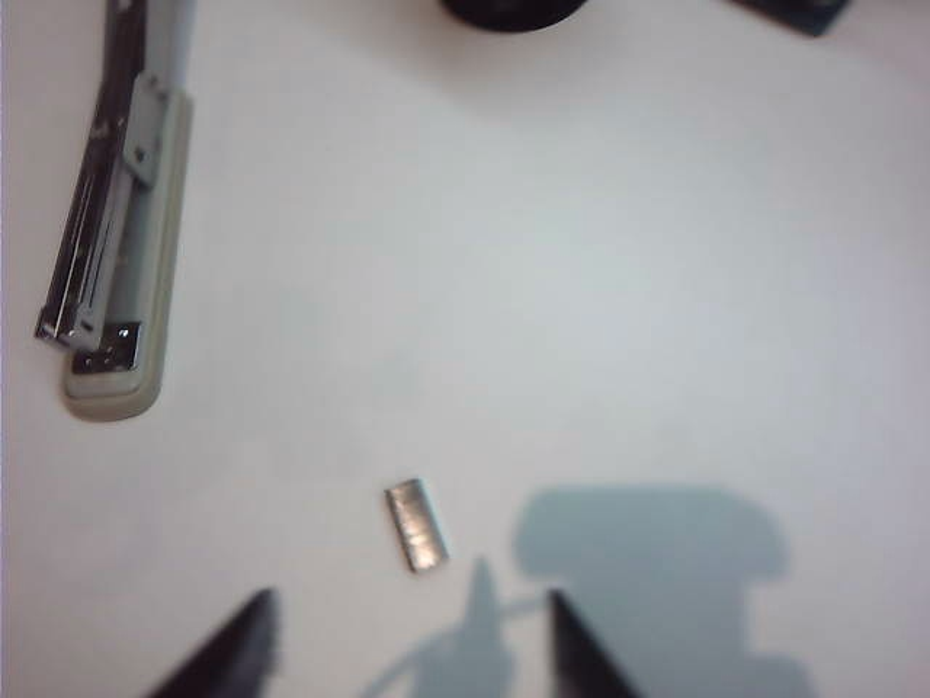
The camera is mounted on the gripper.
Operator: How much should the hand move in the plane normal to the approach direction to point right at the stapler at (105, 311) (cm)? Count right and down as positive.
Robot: (-13.8, 4.2)
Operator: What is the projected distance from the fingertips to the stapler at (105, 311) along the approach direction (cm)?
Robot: 16.2
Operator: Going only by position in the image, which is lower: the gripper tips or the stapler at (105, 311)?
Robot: the gripper tips
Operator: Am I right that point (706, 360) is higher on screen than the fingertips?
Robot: yes
